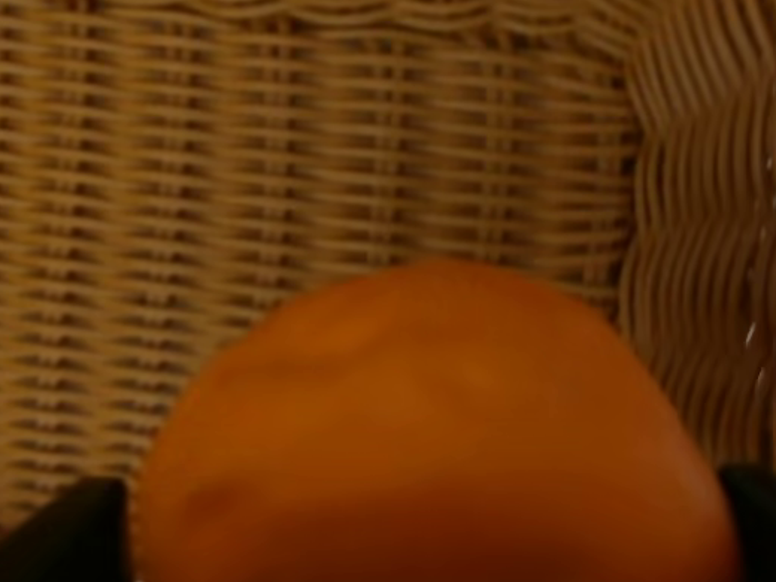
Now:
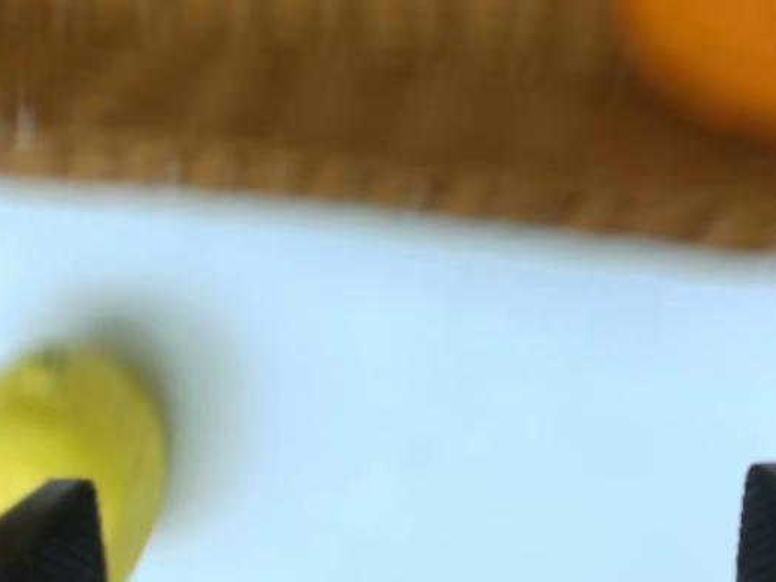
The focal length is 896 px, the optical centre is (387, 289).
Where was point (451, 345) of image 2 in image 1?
out of view
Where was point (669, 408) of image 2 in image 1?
out of view
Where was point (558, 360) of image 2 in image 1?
out of view
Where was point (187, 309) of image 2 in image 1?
out of view
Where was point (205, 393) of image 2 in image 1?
out of view
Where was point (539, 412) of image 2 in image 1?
out of view
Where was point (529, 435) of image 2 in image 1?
out of view
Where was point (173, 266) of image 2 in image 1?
out of view
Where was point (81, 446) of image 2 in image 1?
out of view
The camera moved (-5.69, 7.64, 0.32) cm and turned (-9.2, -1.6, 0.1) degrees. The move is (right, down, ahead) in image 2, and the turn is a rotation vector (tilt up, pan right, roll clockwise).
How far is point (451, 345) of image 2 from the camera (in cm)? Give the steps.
In image 1: out of view, so can't triangulate
Depth: about 27.7 cm
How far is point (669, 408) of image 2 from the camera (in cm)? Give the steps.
In image 1: out of view, so can't triangulate
Depth: about 27.3 cm
